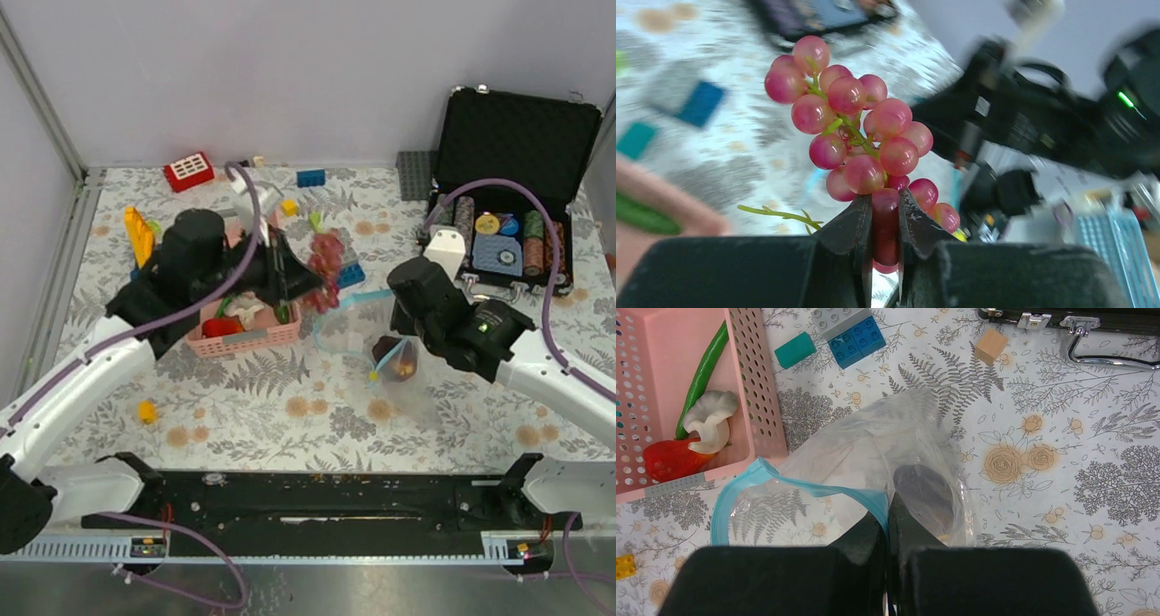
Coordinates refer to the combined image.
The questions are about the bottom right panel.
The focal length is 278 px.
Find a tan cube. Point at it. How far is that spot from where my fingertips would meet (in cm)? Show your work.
Where the fingertips would meet: at (889, 499), depth ≈ 14.9 cm
Tan cube: at (990, 345), depth ≈ 30.0 cm
Forward = object depth − fingertip depth = 30.0 − 14.9 = 15.1 cm
Right of the fingertips ≈ 10.9 cm
Down from the fingertips ≈ -14.8 cm
Straight-line distance = √(forward² + right² + down²) = √(15.1² + 10.9² + (-14.8)²) = 23.8 cm
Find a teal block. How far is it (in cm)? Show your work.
Location: (795, 349)
Edge pixels: (778, 360), (812, 340)
Span in pixels = √((812 − 778)² + (360 − 340)²) = 39 px
Real span ≈ 5.2 cm
Distance = focal length × real span ÷ span in pixels = 278 × 5.2 ÷ 39 = 37.1 cm
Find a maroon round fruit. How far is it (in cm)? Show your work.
Location: (924, 494)
Edge pixels: (907, 465), (949, 530)
Span in pixels = √((949 − 907)² + (530 − 465)²) = 77 px
Real span ≈ 9.4 cm
Distance = focal length × real span ÷ span in pixels = 278 × 9.4 ÷ 77 = 33.9 cm
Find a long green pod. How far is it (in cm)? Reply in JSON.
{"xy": [702, 372], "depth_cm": 37.9}
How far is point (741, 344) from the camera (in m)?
0.313
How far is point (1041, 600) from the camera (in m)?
0.030
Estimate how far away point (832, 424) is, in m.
0.348
